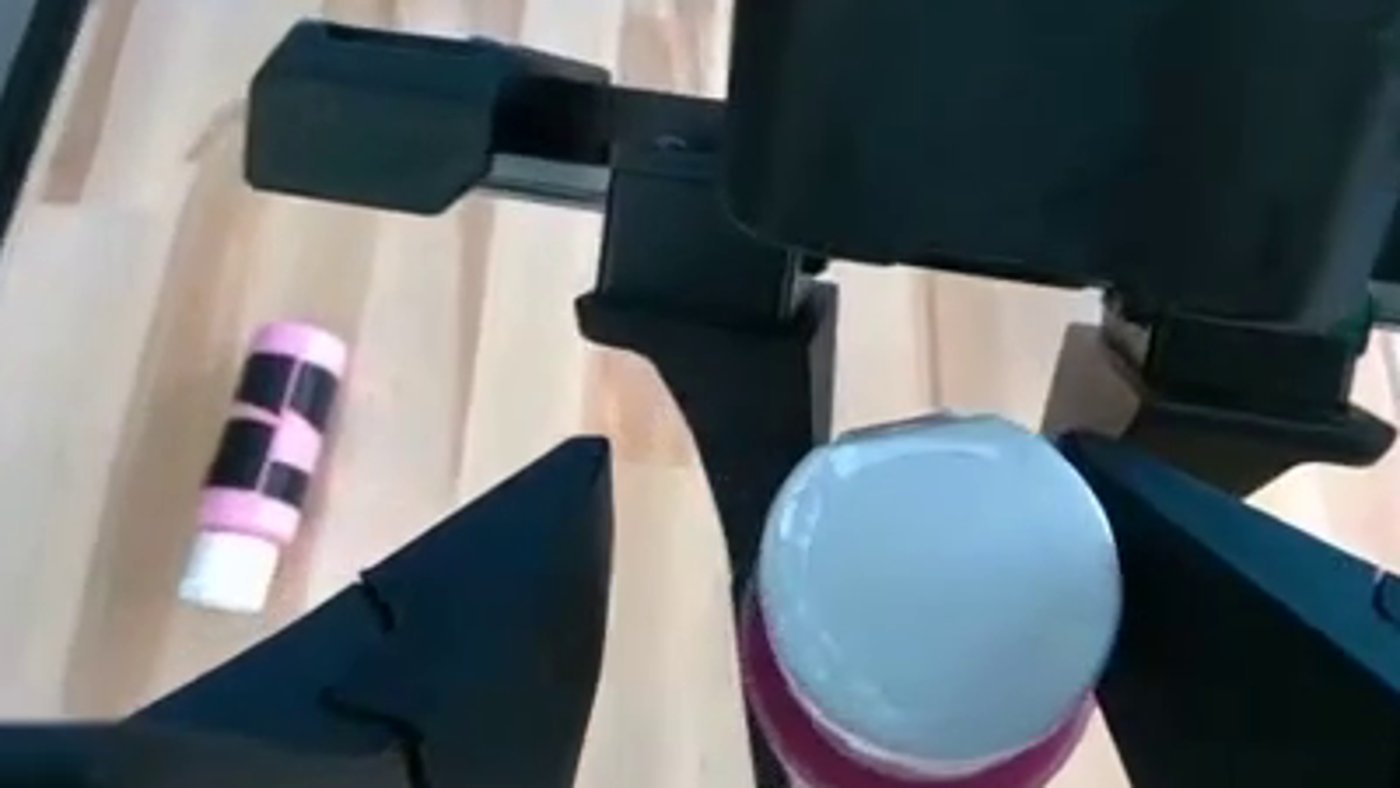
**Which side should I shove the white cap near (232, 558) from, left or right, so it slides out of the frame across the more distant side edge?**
Left

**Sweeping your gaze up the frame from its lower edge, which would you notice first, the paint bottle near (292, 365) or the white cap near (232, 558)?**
The white cap

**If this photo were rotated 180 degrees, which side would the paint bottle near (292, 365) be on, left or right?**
Right

